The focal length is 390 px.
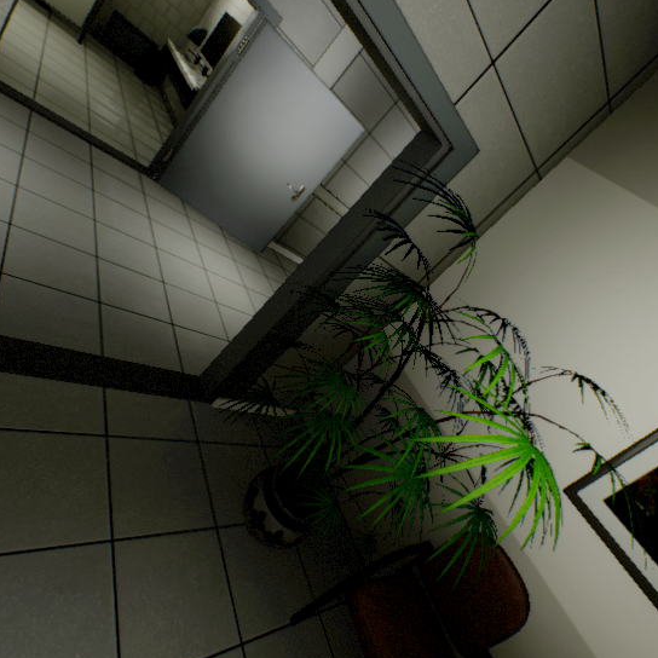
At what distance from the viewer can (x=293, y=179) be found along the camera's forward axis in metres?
4.72

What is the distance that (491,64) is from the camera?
1658 millimetres

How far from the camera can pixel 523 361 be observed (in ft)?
6.92

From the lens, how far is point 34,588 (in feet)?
4.52

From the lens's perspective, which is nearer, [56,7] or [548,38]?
[548,38]

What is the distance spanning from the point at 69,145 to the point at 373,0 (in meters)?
3.59

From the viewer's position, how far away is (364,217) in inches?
81.7

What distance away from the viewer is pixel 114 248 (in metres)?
3.07

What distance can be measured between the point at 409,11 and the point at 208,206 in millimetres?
3773

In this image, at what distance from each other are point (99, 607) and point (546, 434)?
2.06 metres

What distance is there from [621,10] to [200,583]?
3230 millimetres

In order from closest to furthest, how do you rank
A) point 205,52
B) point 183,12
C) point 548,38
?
point 548,38 → point 205,52 → point 183,12

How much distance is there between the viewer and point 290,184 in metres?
4.75

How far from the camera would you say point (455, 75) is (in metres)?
1.63

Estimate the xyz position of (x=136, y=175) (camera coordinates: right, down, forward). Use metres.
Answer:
(-2.09, -1.67, 4.28)

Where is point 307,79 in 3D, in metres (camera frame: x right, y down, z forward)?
(-0.22, -2.69, 4.13)

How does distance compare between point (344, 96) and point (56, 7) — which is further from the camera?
point (56, 7)

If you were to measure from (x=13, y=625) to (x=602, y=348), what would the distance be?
2.58 metres

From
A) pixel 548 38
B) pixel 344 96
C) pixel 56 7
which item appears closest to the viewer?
pixel 548 38

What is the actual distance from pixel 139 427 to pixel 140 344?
645 mm

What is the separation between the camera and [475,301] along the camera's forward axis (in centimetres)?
238

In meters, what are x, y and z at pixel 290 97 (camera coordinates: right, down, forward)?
(-0.40, -2.53, 4.20)

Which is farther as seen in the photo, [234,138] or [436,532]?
[234,138]
